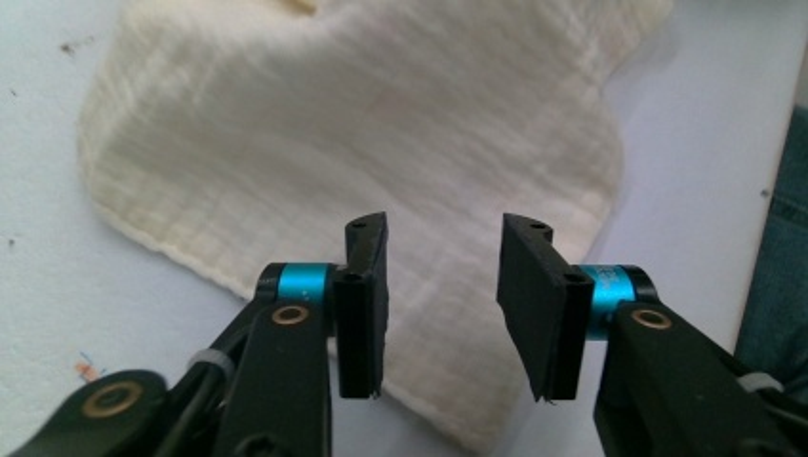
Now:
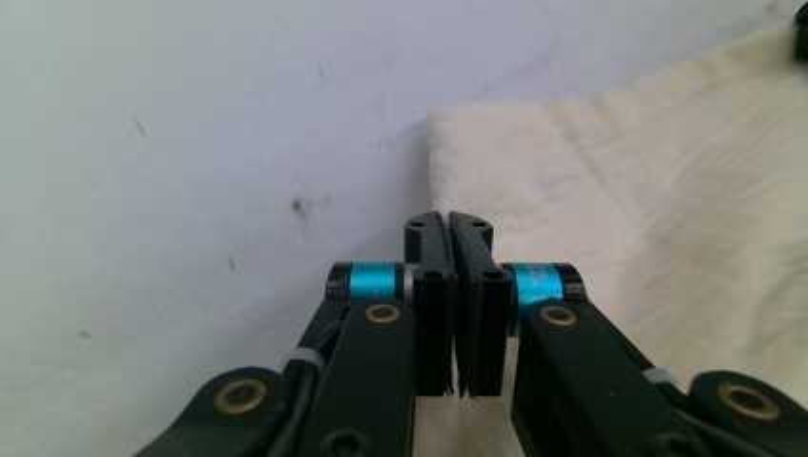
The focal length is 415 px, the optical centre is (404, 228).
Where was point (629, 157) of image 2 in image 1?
out of view
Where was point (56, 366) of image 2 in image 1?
out of view
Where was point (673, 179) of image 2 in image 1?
out of view
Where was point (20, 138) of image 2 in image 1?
out of view
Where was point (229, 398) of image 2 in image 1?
on the gripper
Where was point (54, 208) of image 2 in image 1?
out of view
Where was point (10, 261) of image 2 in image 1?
out of view
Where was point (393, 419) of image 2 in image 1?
on the gripper
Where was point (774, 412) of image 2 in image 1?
on the gripper
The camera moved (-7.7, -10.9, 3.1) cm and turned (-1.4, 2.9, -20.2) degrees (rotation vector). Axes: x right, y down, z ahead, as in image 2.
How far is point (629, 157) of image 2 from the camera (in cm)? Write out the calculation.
Match in image 1: out of view, so can't triangulate
Estimated depth ≈ 17.1 cm
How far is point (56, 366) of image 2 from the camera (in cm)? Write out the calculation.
Match in image 1: out of view, so can't triangulate
Estimated depth ≈ 9.5 cm
